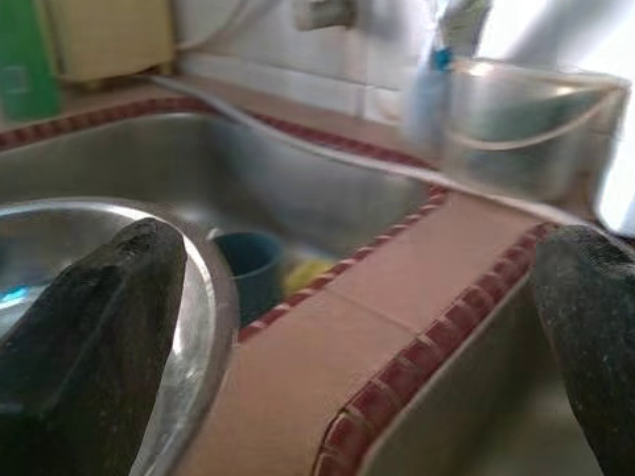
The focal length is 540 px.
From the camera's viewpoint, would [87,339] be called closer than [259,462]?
Yes

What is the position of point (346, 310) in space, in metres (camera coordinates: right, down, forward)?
(0.016, 0.038, 0.285)

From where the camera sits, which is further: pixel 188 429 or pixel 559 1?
pixel 559 1

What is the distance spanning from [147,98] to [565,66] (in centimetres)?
46.8

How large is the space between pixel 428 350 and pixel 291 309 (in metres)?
0.075

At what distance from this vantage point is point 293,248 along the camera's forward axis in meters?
0.593

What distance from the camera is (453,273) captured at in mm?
315

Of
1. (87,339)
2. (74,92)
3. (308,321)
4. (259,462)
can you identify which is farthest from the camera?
(74,92)

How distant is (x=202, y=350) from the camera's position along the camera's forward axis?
12.1 centimetres

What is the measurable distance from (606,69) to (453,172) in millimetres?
147

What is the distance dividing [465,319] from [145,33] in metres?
0.584

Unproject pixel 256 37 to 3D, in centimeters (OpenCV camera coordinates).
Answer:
(-7.4, -24.6, 64.3)

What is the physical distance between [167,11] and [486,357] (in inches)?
24.13

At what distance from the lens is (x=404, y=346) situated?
0.261 metres

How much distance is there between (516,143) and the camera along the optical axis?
353mm

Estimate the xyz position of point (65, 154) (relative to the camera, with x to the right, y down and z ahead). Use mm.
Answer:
(-273, -91, 577)

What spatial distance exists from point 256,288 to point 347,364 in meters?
0.196

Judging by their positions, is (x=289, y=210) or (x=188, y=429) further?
(x=289, y=210)

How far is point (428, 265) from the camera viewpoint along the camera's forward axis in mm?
322

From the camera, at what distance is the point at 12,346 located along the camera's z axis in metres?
0.063

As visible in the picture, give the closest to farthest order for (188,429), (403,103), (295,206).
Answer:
(188,429) → (403,103) → (295,206)

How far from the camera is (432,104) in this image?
1.470ft

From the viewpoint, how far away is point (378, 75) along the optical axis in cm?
55.1
